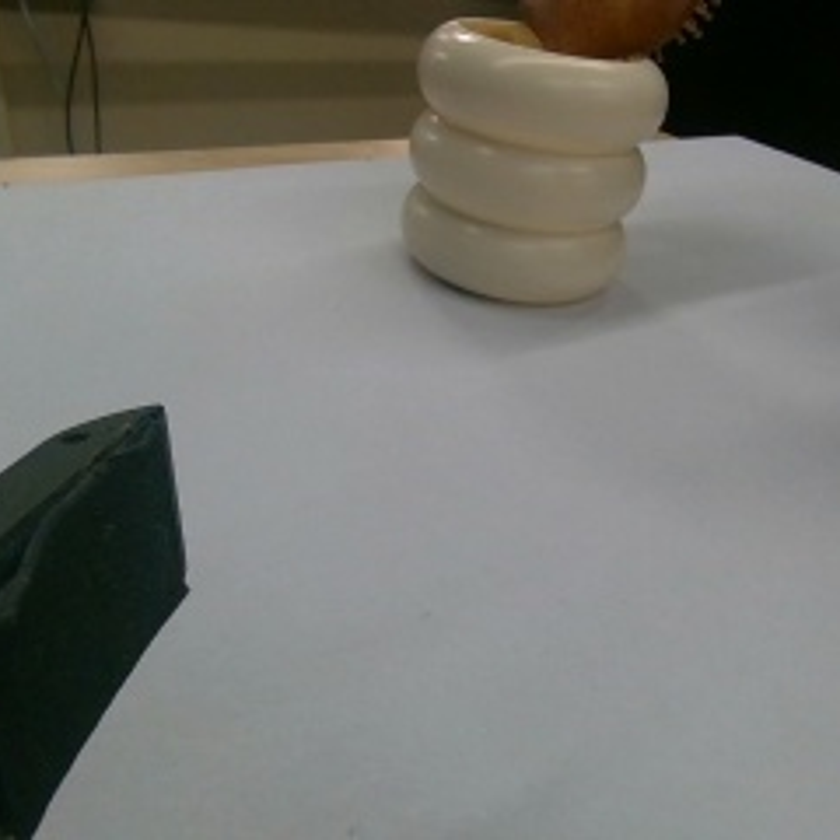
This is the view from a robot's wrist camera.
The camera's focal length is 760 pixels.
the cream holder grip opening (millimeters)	99
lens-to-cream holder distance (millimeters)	284
